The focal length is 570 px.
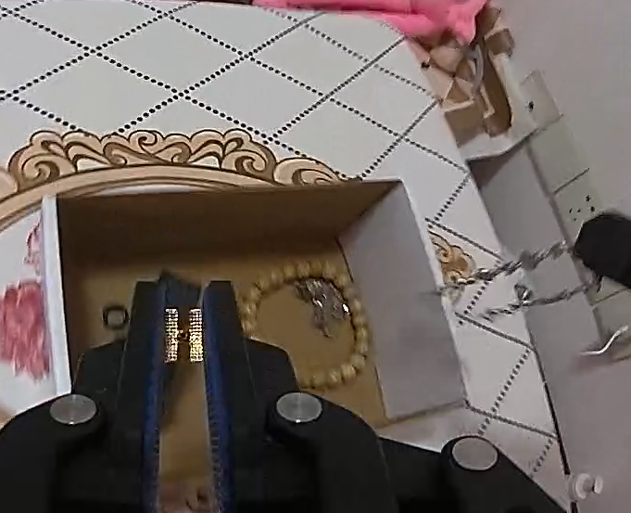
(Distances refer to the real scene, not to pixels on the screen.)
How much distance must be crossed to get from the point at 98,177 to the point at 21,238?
57mm

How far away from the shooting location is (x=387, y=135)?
407 mm

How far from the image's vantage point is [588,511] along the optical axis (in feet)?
2.667

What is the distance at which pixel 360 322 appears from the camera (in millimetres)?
331

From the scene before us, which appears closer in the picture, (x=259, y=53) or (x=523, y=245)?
(x=259, y=53)

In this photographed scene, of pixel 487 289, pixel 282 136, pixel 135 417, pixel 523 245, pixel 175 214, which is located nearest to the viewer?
pixel 135 417

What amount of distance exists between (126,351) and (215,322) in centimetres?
1.8

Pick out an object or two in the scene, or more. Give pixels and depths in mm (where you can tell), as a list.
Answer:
- thin silver chain (510, 266)
- small gold ring (183, 333)
- open white cardboard box (412, 261): 294 mm
- bead bracelet (347, 358)
- white table (81, 67): 316 mm

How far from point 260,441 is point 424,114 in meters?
0.390

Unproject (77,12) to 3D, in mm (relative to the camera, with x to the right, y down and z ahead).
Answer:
(-156, -161, 329)

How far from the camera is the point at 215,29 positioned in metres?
0.375

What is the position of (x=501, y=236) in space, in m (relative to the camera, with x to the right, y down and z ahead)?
(0.320, -0.024, 0.939)

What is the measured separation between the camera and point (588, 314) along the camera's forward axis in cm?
80.7

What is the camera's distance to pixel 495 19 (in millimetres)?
829

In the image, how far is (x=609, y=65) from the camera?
2.301 feet

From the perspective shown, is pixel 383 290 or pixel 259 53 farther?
pixel 259 53

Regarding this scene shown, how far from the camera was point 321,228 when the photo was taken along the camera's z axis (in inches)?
12.72

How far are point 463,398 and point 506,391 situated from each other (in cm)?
12.3
